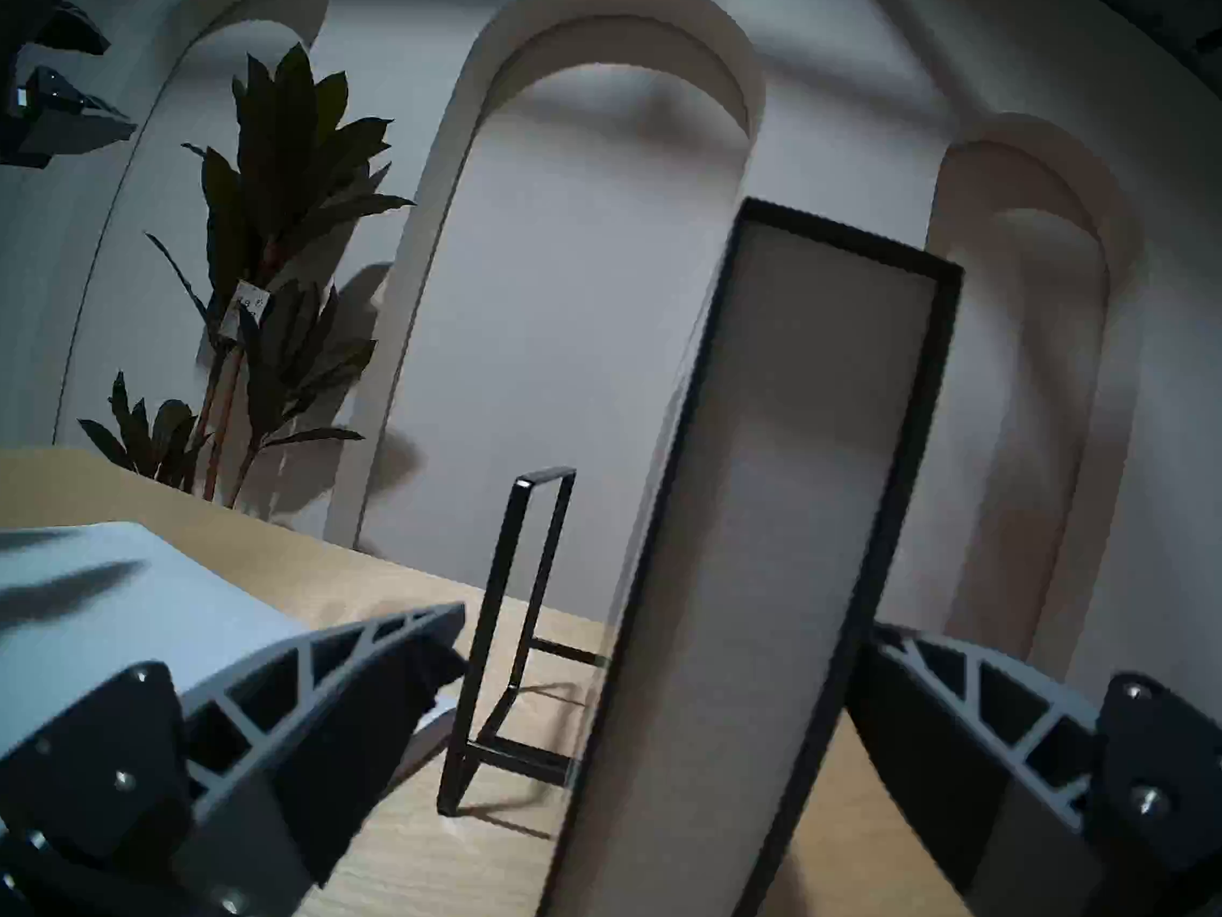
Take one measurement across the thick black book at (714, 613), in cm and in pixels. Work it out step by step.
True size ≈ 4.5 cm
Edge pixels: (624, 587), (855, 654)
Size in the image = √((855 − 624)² + (654 − 587)²) = 241 px
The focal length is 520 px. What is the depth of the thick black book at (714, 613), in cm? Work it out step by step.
Depth = focal length × true size ÷ size in the image = 520 × 4.5 ÷ 241 = 9.7 cm
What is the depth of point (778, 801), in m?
0.094
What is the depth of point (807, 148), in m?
1.264
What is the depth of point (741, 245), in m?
0.091
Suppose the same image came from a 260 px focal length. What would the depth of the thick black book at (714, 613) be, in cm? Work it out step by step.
Depth = focal length × true size ÷ size in the image = 260 × 4.5 ÷ 241 = 4.9 cm
